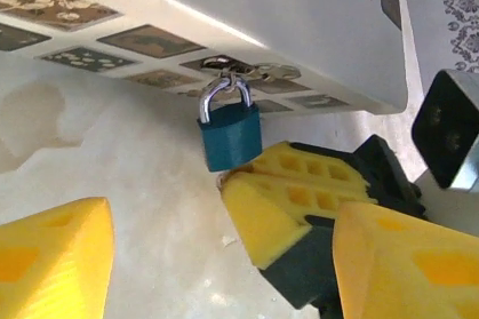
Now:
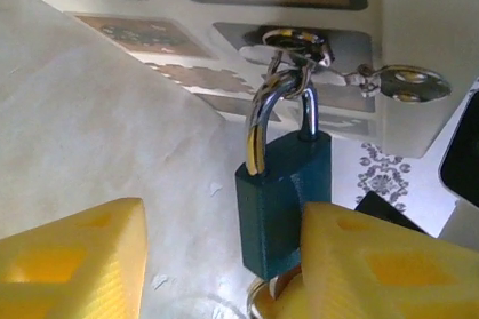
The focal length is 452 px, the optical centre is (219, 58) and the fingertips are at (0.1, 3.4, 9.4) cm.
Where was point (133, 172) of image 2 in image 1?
[183, 163]
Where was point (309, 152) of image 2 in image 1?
[242, 114]
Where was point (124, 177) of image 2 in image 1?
[177, 167]
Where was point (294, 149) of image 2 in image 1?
[232, 112]
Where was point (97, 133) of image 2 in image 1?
[151, 139]
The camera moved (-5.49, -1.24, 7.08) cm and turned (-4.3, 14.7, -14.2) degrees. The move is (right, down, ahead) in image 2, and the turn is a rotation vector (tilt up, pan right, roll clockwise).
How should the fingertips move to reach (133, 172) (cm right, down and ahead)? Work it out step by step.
In image 1: (183, 163)
Lens distortion: small
Corrected for the turn = (183, 163) rotated by (4.3, -14.7, 14.2) degrees = (41, 106)
Disparity in x = 41 - 133 = -92 px
Pixels from centre = 41 - 219 = -178 px
Depth = (focal length * move right - pixels from centre * move ahead) / disparity = (452 * (-5.49) - (-178) * 7.08) / (-92) = (-2481.48 - (-1260.24)) / (-92) = -1221.24 / (-92) = 13.3 cm
Right of the camera = (x - centre x) * depth / focal length = (133 - 219) * 13.3 / 452 = -2.5 cm
Down from the camera = (y - centre y) * depth / focal length = (172 - 58) * 13.3 / 452 = 3.4 cm
From the fingertips = (right, down, depth) - fingertips = (-2.5, 3.4, 13.3) - (0.1, 3.4, 9.4) = (-2.6, 0.0, 3.9) cm
If I closed now, would that point be between the fingertips? no
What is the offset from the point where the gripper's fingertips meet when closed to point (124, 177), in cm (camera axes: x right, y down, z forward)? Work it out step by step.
In image 1: (177, 167)
Lens distortion: small
Corrected for the turn = (177, 167) rotated by (4.3, -14.7, 14.2) degrees = (34, 109)
Disparity in x = 34 - 124 = -90 px
Pixels from centre = 34 - 219 = -185 px
Depth = (focal length * move right - pixels from centre * move ahead) / disparity = (452 * (-5.49) - (-185) * 7.08) / (-90) = (-2481.48 - (-1309.8)) / (-90) = -1171.68 / (-90) = 13.0 cm
Right of the camera = (x - centre x) * depth / focal length = (124 - 219) * 13.0 / 452 = -2.7 cm
Down from the camera = (y - centre y) * depth / focal length = (177 - 58) * 13.0 / 452 = 3.4 cm
From the fingertips = (right, down, depth) - fingertips = (-2.7, 3.4, 13.0) - (0.1, 3.4, 9.4) = (-2.8, 0.0, 3.6) cm
If I closed now, would that point be between the fingertips? no
